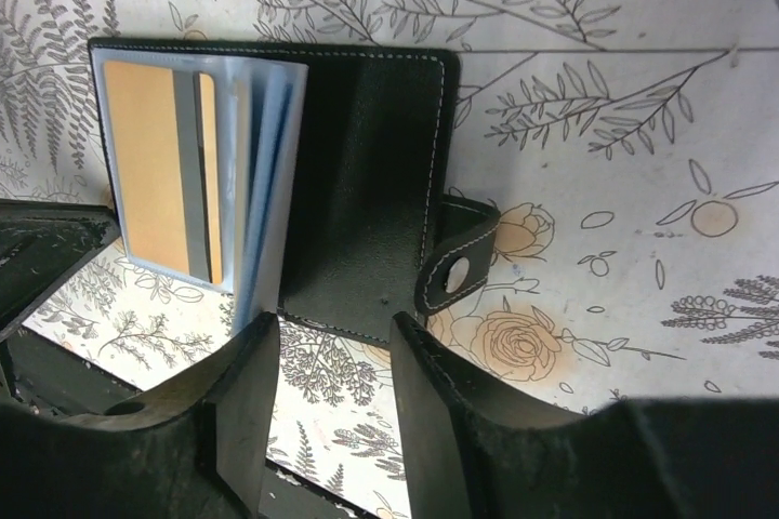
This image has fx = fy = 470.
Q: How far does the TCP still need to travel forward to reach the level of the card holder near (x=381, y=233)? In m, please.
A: Estimated 0.028 m.
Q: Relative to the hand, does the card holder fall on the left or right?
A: Should be right.
